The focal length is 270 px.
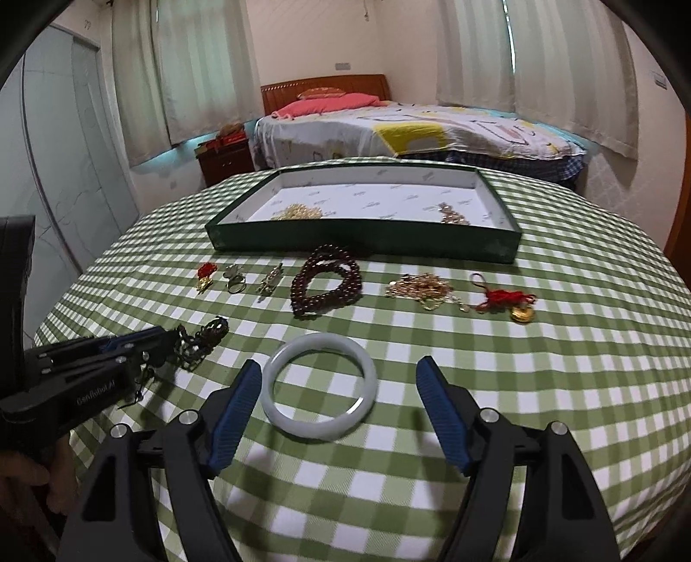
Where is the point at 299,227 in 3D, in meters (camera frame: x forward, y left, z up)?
(0.242, 0.035, 0.065)

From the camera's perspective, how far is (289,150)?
124.5 cm

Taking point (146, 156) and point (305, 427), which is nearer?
point (305, 427)

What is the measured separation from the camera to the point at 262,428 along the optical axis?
0.132 metres

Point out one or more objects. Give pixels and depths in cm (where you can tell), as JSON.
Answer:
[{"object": "pale jade bangle", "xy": [320, 385]}, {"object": "dark red bead bracelet", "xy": [326, 281]}, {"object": "green tray", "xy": [363, 244], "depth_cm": 24.2}]

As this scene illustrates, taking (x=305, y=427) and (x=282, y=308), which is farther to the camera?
(x=282, y=308)

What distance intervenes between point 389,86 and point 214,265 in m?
3.062

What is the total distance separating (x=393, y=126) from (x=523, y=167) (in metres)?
0.629

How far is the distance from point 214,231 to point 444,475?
298 millimetres

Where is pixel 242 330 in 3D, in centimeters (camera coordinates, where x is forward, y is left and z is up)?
(19.4, 7.3, -2.6)

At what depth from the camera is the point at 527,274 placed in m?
0.196

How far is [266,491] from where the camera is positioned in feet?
0.335

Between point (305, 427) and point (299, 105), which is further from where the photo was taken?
point (299, 105)

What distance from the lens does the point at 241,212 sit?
1.093 ft

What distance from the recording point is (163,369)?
171 mm

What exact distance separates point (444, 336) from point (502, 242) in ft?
0.371

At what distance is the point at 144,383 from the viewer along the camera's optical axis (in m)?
0.161

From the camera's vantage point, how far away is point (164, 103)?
4.801ft
